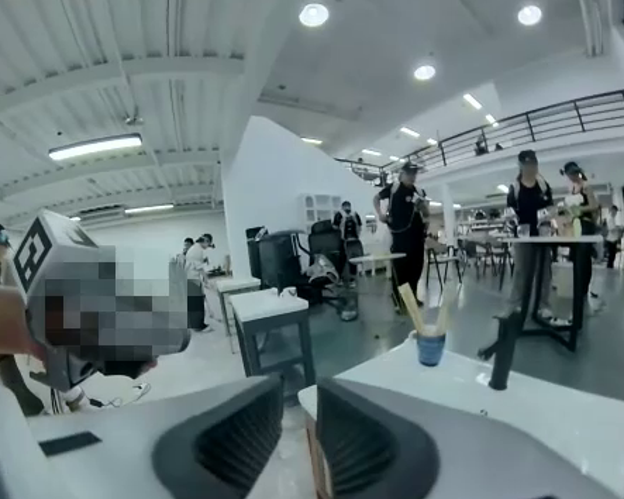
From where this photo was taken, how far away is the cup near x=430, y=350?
1.5 feet
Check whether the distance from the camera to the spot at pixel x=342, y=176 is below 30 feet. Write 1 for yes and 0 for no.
1
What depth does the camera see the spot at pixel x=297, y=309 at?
3.9 feet
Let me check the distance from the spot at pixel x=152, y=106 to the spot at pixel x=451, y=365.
10.3 feet
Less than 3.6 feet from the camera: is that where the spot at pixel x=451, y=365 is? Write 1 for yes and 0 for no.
1
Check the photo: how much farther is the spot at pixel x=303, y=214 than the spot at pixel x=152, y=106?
7.5 feet
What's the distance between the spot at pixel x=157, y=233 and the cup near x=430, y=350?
18.2 feet
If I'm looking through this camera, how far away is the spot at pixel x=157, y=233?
14.2 feet
